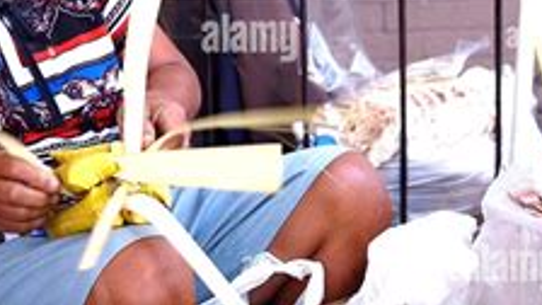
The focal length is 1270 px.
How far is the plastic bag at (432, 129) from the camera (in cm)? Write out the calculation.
Edge pixels: (317, 129), (510, 129)
Real size ≈ 30.8 cm
Size in the image = 510 - 317 = 193 px
Depth = focal length · real size / size in the image = 1270 · 30.8 / 193 = 202.7 cm
